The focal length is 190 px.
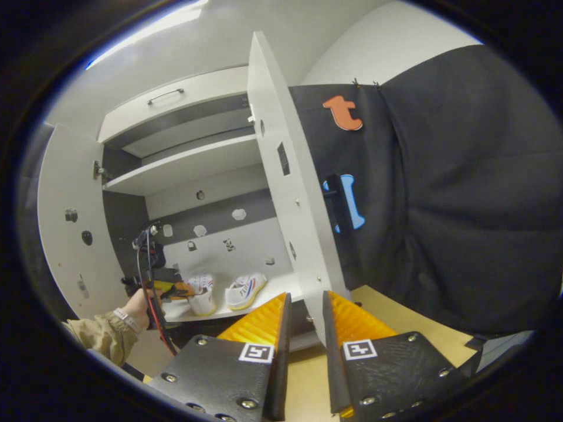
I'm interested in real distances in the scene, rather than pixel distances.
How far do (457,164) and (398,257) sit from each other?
682 mm

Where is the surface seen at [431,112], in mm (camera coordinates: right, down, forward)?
(742, -591, 604)

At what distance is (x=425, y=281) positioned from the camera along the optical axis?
83.9cm

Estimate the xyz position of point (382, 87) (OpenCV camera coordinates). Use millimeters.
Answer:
(640, -962, 879)

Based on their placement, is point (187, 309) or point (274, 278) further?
point (274, 278)

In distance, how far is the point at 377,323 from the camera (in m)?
0.080

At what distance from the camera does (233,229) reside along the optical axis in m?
0.710

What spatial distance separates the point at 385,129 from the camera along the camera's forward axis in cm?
87.6

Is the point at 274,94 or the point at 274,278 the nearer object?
the point at 274,94

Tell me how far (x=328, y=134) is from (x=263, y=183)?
0.481 m

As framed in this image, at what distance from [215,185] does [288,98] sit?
0.606 meters

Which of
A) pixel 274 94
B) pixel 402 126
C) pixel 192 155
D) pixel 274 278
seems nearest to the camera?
pixel 274 94

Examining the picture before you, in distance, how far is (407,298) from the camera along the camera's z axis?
94.5cm

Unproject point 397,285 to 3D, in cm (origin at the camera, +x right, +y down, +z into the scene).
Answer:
(73.0, 54.8, 95.7)

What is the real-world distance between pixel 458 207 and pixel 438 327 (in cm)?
60.1

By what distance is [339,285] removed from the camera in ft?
0.529

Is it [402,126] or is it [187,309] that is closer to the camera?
[187,309]

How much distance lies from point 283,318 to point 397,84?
1.369 meters

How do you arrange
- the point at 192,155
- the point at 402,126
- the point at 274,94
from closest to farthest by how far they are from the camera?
the point at 274,94 < the point at 192,155 < the point at 402,126

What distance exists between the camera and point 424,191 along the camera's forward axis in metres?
0.758

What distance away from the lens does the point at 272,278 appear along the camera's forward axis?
616 millimetres

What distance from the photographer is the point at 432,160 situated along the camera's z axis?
2.236 ft

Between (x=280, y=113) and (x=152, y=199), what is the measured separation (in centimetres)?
73.8
